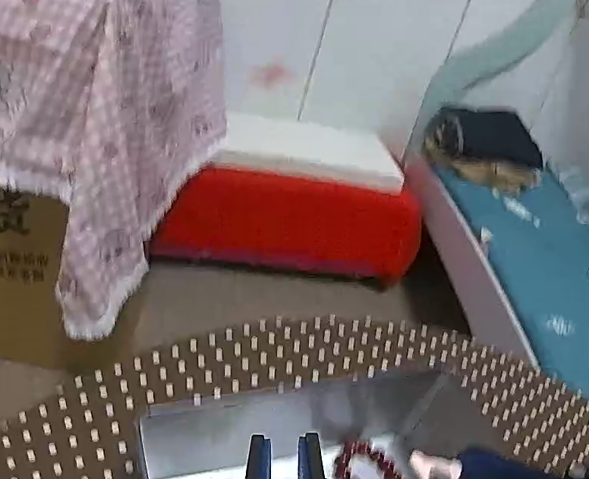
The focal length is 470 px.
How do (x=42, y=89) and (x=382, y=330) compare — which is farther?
(x=42, y=89)

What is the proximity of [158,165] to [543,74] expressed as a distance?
1.314 m

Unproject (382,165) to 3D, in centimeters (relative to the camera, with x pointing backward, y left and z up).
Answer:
(-136.4, -25.8, 22.4)

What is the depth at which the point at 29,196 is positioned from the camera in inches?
30.07

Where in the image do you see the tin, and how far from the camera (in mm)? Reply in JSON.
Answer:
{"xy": [193, 475], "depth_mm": 197}

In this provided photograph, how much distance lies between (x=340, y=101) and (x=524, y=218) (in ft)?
2.227

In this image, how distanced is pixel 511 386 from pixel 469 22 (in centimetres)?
138.0

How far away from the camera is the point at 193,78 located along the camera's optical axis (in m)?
1.039

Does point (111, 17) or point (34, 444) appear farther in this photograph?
point (111, 17)

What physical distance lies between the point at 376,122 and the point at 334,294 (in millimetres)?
598

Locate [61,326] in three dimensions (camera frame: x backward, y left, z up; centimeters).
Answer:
(-94.6, 52.2, -17.7)

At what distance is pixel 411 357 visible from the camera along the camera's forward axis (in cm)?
30.4

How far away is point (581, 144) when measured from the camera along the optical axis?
157.8 centimetres

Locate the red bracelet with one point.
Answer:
[372, 475]

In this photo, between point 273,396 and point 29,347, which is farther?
point 29,347

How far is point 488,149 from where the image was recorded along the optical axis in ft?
4.255

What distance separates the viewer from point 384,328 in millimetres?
322

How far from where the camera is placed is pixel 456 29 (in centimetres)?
135.2

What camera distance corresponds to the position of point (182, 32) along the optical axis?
3.148ft
